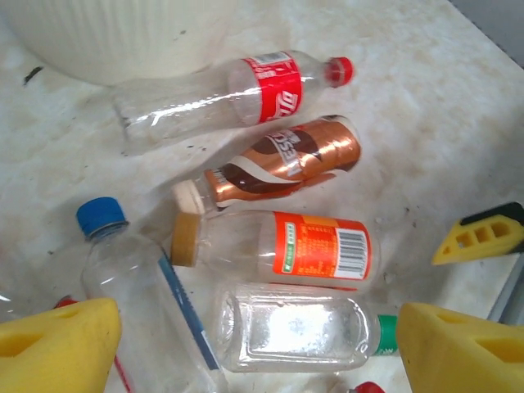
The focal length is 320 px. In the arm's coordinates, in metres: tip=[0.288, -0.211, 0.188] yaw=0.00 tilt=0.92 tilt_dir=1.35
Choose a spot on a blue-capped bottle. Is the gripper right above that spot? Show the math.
Blue-capped bottle: pixel (164, 354)
Where the gripper would land: (202, 333)
Error right in the image ≈ -0.021 m
Error up in the image ≈ -0.014 m
Image right, in the arm's axes = (cos(yaw), sin(yaw)) = (cos(0.00), sin(0.00)) = (1.000, 0.000)
Image up, in the arm's axes = (-sin(yaw), cos(yaw)) = (0.000, 1.000)
Move = error right * image right + error up * image up = -0.021 * (1.000, 0.000) + (-0.014) * (0.000, 1.000) = (-0.021, -0.014) m
Goal = tip + move = (0.288, -0.211) + (-0.021, -0.014) = (0.267, -0.225) m
Distance to move = sqrt((-0.021)^2 + (-0.014)^2) = 0.025 m
Lined up (within 0.02 m)? 0.025 >= 0.02, so no
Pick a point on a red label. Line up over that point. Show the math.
Red label: pixel (275, 70)
Where the gripper would land: (202, 333)
Error right in the image ≈ 0.044 m
Error up in the image ≈ 0.213 m
Image right, in the arm's axes = (cos(yaw), sin(yaw)) = (cos(0.00), sin(0.00)) = (1.000, 0.000)
Image up, in the arm's axes = (-sin(yaw), cos(yaw)) = (0.000, 1.000)
Move = error right * image right + error up * image up = 0.044 * (1.000, 0.000) + 0.213 * (0.000, 1.000) = (0.044, 0.213) m
Goal = tip + move = (0.288, -0.211) + (0.044, 0.213) = (0.332, 0.002) m
Distance to move = sqrt(0.044^2 + 0.213^2) = 0.217 m
Lined up to begin with (within 0.02 m)? 0.217 >= 0.02, so no
